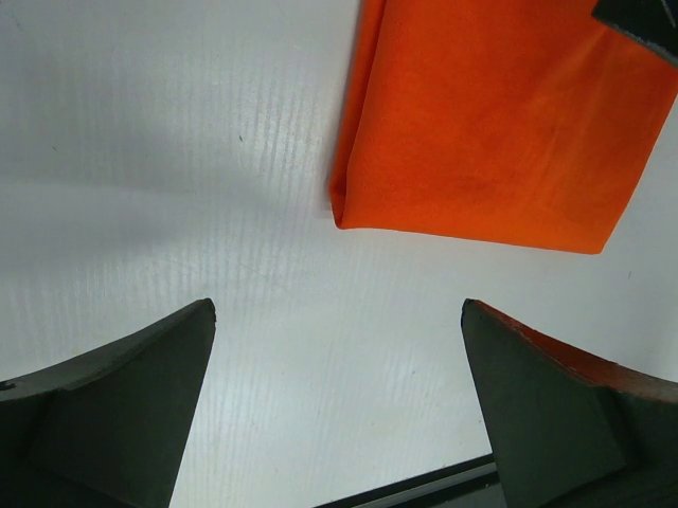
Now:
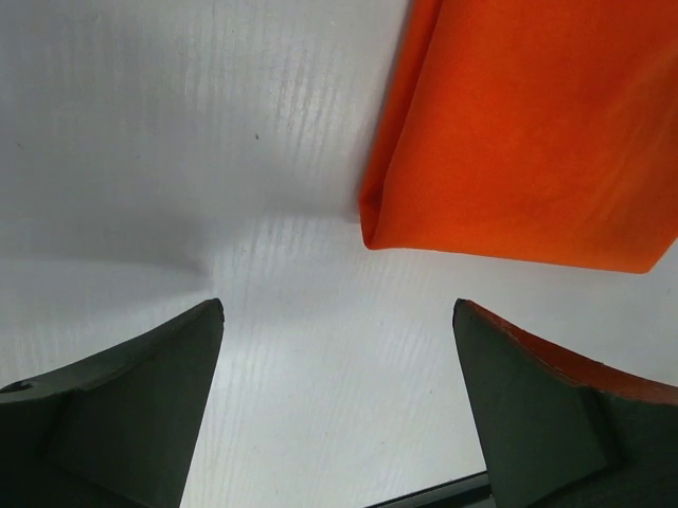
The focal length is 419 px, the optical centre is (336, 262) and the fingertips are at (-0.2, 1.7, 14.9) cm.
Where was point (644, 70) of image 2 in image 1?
[559, 70]
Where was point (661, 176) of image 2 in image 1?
[591, 161]
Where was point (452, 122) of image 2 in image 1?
[399, 118]
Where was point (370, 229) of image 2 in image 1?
[339, 213]
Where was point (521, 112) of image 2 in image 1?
[457, 108]
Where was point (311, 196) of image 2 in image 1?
[288, 189]
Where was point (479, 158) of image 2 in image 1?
[425, 148]
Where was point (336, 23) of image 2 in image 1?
[298, 47]
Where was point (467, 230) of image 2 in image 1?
[423, 211]
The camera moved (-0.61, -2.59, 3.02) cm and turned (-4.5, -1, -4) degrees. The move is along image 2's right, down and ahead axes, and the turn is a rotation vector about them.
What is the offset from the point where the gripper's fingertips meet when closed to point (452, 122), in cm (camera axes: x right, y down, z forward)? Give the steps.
Match in image 1: (399, 118)
Lens distortion: small
Without the rotation = (399, 118) rotated by (4.5, 1, 4) degrees = (420, 85)
Disparity in y = 85 - 122 = -37 px
Pixels from centre = 85 - 262 = -177 px
Depth = (focal length · move down - pixels from centre · move ahead) / disparity = (419 · (-2.59) - (-177) · 3.02) / (-37) = (-1085.21 - (-534.54)) / (-37) = -550.67 / (-37) = 14.9 cm
Right of the camera = (x - centre x) · depth / focal length = (452 - 336) · 14.9 / 419 = 4.1 cm
Down from the camera = (y - centre y) · depth / focal length = (122 - 262) · 14.9 / 419 = -5.0 cm
From the fingertips = (right, down, depth) - fingertips = (4.1, -5.0, 14.9) - (-0.2, 1.7, 14.9) = (4.3, -6.7, 0.0) cm
Between the fingers? no
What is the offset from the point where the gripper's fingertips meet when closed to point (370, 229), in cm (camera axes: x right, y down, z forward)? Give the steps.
Match in image 1: (339, 213)
Lens distortion: small
Without the rotation = (339, 213) rotated by (4.5, 1, 4) degrees = (351, 180)
Disparity in y = 180 - 229 = -49 px
Pixels from centre = 180 - 262 = -82 px
Depth = (focal length · move down - pixels from centre · move ahead) / disparity = (419 · (-2.59) - (-82) · 3.02) / (-49) = (-1085.21 - (-247.64)) / (-49) = -837.57 / (-49) = 17.1 cm
Right of the camera = (x - centre x) · depth / focal length = (370 - 336) · 17.1 / 419 = 1.4 cm
Down from the camera = (y - centre y) · depth / focal length = (229 - 262) · 17.1 / 419 = -1.3 cm
From the fingertips = (right, down, depth) - fingertips = (1.4, -1.3, 17.1) - (-0.2, 1.7, 14.9) = (1.6, -3.0, 2.2) cm
Between the fingers? no
